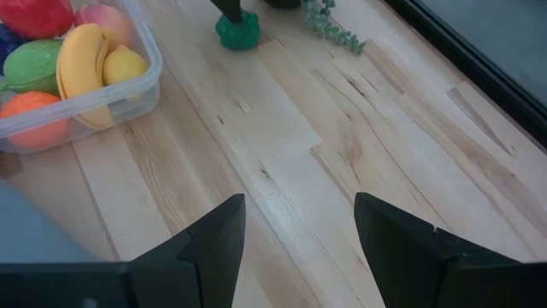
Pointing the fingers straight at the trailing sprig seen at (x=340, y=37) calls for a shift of 2.9 inches to the right and 2.9 inches up.
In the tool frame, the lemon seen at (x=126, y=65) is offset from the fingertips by 6.0 inches to the left, 1.7 inches up and 7.2 inches forward.
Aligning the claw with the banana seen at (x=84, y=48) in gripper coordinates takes 7.1 inches to the left and 2.3 inches up.
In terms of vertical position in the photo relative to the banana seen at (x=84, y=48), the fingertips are further down.
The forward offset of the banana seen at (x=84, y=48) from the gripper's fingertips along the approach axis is 6.5 inches.
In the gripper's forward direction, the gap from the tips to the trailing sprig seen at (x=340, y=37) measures 11.5 inches.
